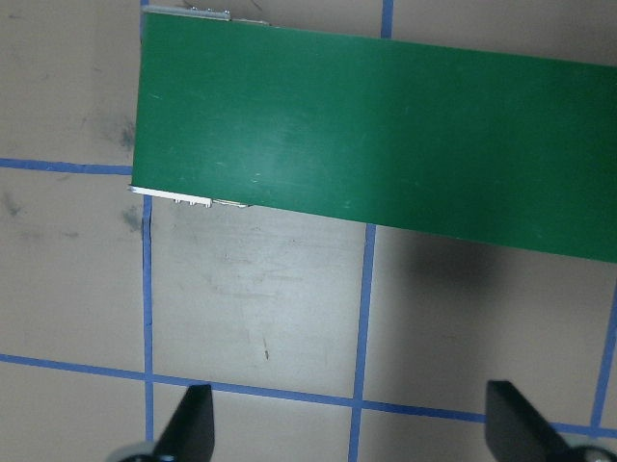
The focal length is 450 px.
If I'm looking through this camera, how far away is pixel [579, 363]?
45 centimeters

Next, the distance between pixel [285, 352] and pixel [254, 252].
12 centimeters

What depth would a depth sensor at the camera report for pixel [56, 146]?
49 centimeters

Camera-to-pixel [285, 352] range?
49 centimeters

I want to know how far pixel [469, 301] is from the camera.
45 centimeters

